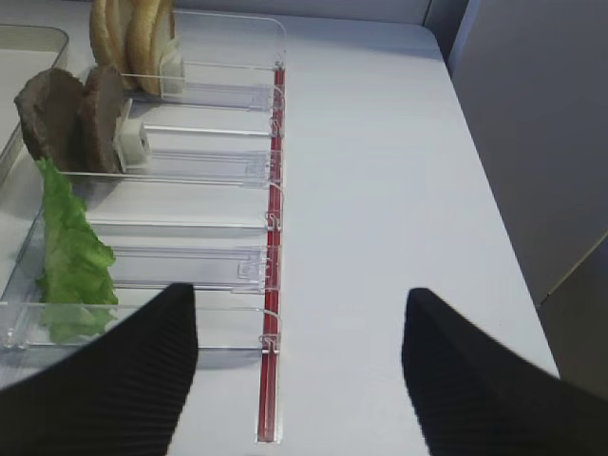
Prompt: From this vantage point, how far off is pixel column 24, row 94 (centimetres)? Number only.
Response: 32.2

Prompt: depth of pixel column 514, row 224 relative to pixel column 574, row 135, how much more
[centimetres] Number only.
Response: 16.4

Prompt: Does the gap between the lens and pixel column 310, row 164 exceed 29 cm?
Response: yes

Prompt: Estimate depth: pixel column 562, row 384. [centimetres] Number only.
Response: 7.5

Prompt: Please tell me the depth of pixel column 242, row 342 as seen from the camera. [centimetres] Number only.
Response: 31.7

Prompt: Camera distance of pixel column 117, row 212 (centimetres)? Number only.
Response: 38.0

